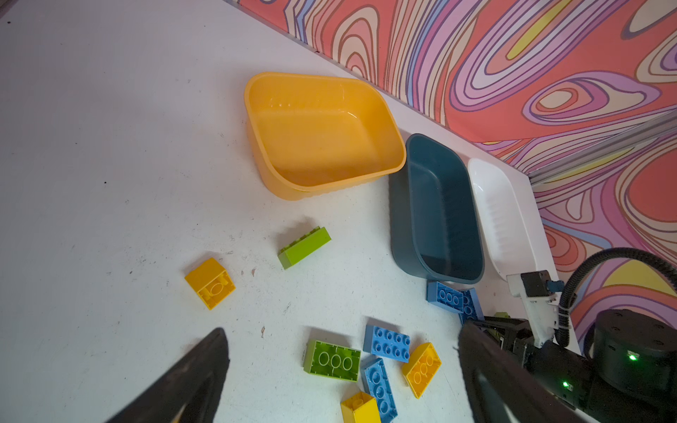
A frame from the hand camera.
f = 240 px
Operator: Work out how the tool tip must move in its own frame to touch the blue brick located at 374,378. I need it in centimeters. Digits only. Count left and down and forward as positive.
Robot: (-4.8, +23.9, +12.3)
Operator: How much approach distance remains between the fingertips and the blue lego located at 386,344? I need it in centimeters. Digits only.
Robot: 14.7
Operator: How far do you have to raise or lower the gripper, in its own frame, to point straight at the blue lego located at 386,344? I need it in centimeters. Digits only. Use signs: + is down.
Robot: +21.1
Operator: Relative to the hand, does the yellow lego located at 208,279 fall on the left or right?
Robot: left
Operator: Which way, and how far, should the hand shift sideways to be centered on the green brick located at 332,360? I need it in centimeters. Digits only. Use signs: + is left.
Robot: +0.7
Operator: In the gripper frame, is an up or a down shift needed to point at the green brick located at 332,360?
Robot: down
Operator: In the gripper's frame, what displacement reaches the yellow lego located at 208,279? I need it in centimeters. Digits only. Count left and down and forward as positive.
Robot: (+13.4, +8.3, +12.7)
